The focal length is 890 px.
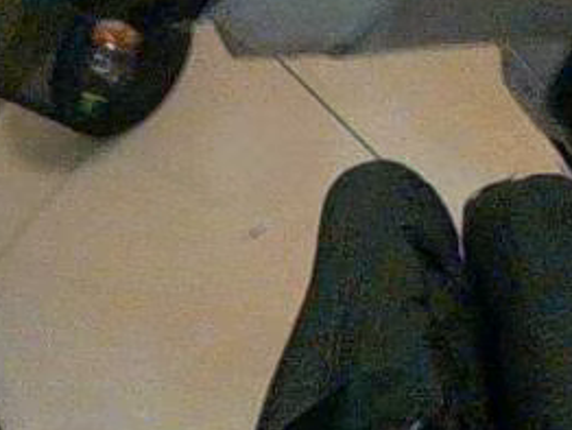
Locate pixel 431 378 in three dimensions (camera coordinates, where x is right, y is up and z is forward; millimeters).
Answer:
(11, -12, 64)

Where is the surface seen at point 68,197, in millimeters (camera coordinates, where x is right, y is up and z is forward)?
(-225, 20, 965)

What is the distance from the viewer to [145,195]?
0.910 meters

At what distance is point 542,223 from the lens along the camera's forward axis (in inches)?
3.21

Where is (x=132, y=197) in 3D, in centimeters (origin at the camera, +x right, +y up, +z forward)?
(-15.3, 1.9, 91.9)

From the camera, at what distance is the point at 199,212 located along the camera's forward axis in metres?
0.872

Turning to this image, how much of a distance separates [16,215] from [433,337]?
0.983 meters

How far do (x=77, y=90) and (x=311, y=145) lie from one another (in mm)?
260

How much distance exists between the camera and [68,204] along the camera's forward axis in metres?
0.963

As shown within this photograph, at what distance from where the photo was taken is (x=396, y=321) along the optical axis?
2.68 inches

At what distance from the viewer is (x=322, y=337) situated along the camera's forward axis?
7.0cm

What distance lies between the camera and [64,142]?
38.79 inches

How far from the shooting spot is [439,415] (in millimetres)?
62

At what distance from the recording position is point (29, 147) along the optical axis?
1.013m
